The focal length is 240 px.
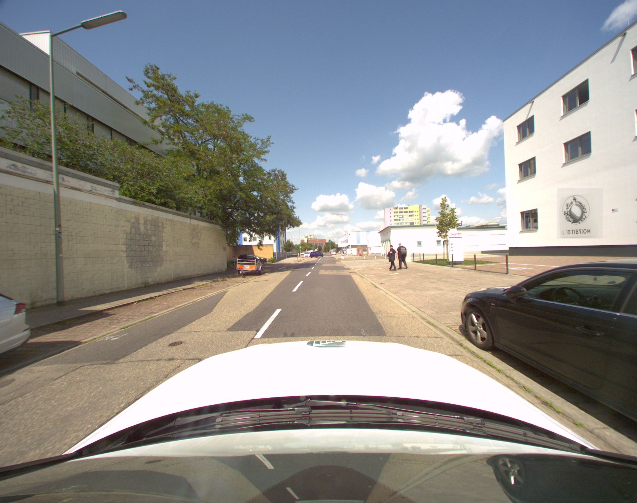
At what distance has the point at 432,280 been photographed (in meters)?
10.8

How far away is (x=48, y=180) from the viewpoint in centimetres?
746

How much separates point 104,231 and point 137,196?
8.75 ft

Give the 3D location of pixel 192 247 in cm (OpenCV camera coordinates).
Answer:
(-838, -19, 1532)

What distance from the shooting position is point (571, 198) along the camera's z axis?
58.0 feet

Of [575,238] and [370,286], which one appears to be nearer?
[370,286]

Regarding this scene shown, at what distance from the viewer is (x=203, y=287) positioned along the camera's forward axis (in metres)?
12.4

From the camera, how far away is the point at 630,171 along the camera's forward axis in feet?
46.5

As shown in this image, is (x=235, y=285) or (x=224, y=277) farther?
(x=224, y=277)

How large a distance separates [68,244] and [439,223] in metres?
22.6

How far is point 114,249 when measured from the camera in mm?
9759

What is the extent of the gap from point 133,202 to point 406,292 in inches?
484

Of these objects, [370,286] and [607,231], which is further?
[607,231]

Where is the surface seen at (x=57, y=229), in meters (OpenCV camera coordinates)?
(-8.23, -0.63, 7.38)

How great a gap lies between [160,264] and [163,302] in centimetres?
488

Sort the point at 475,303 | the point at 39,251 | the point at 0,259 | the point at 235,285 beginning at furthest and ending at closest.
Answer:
1. the point at 235,285
2. the point at 39,251
3. the point at 0,259
4. the point at 475,303

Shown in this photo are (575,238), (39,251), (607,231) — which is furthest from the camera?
(575,238)

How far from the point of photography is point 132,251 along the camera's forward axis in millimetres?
10612

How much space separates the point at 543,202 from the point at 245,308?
2514 centimetres

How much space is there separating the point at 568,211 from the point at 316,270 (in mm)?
19752

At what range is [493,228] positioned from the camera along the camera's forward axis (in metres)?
33.5

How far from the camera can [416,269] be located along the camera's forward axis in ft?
53.9

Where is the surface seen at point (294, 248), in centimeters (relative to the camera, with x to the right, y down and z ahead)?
(-950, -62, 7840)
